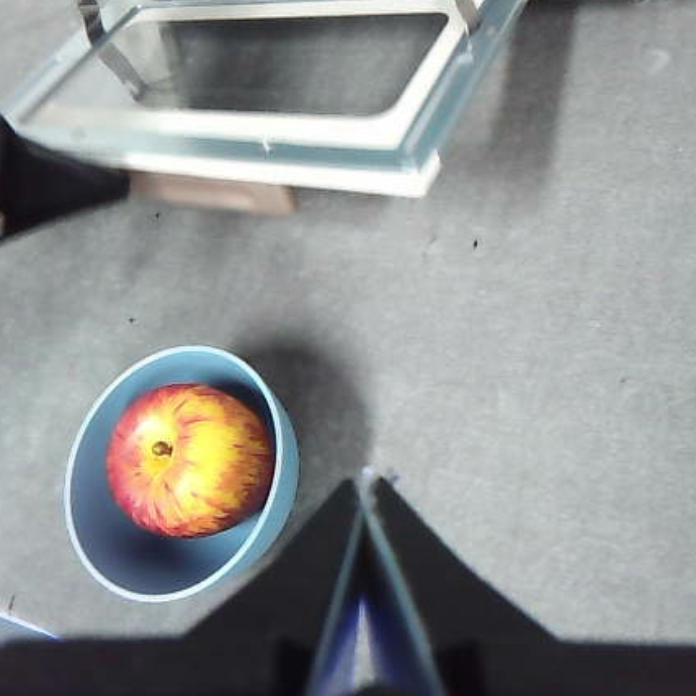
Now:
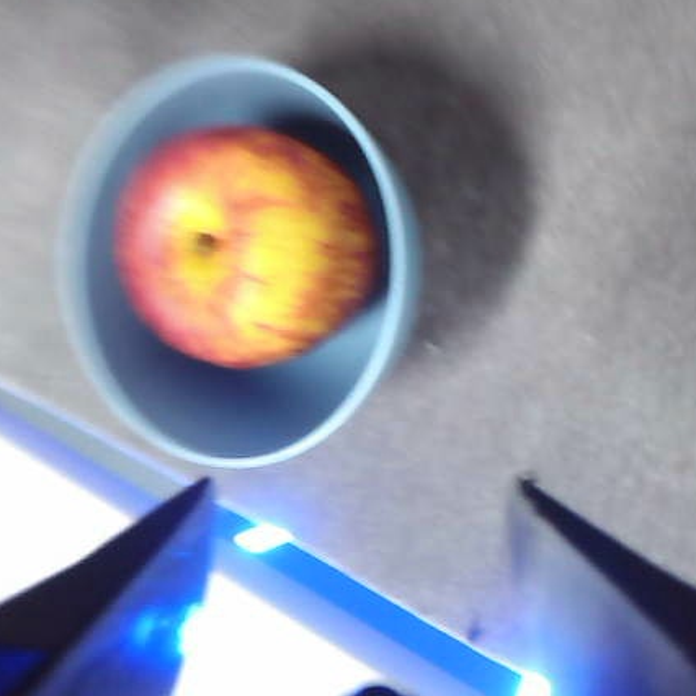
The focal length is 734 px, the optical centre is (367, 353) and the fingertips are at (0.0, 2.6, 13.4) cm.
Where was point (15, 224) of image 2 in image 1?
[16, 478]
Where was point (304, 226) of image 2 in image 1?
[225, 433]
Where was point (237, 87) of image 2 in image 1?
[188, 361]
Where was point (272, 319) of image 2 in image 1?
[201, 490]
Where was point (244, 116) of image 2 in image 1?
[191, 379]
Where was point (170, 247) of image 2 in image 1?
[140, 452]
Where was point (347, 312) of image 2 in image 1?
[249, 494]
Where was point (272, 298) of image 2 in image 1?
[203, 475]
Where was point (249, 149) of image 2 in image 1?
[193, 392]
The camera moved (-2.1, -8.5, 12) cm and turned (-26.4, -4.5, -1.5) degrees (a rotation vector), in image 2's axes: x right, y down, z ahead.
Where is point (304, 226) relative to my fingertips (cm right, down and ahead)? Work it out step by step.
In image 1: (225, 433)
Lens distortion: small
With the camera's turn undone = (225, 433) rotated by (26.4, 4.5, 1.5) degrees = (281, 81)
Shift in y = 81 - 226 = -145 px
Pixels from centre = 81 - 353 = -272 px
Depth = (focal length * move down - pixels from centre * move ahead) / shift = (734 * (-8.5) - (-272) * 12) / (-145) = (-6239 - (-3264)) / (-145) = -2975 / (-145) = 20.5 cm
Right of the camera = (x - centre x) * depth / focal length = (304 - 367) * 20.5 / 734 = -1.8 cm
Down from the camera = (y - centre y) * depth / focal length = (226 - 353) * 20.5 / 734 = -3.5 cm
Offset = (right, down, depth) - fingertips = (-1.8, -3.5, 20.5) - (0.0, 2.6, 13.4) = (-1.8, -6.1, 7.1) cm
Between the fingers? no
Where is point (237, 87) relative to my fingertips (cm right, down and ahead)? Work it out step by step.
In image 1: (188, 361)
Lens distortion: small
With the camera's turn undone = (188, 361) rotated by (26.4, 4.5, 1.5) degrees = (237, -3)
Shift in y = -3 - 87 = -90 px
Pixels from centre = -3 - 353 = -356 px
Depth = (focal length * move down - pixels from centre * move ahead) / shift = (734 * (-8.5) - (-356) * 12) / (-90) = (-6239 - (-4272)) / (-90) = -1967 / (-90) = 21.9 cm
Right of the camera = (x - centre x) * depth / focal length = (237 - 367) * 21.9 / 734 = -3.9 cm
Down from the camera = (y - centre y) * depth / focal length = (87 - 353) * 21.9 / 734 = -7.9 cm
Offset = (right, down, depth) - fingertips = (-3.9, -7.9, 21.9) - (0.0, 2.6, 13.4) = (-3.9, -10.5, 8.5) cm
Between the fingers? no
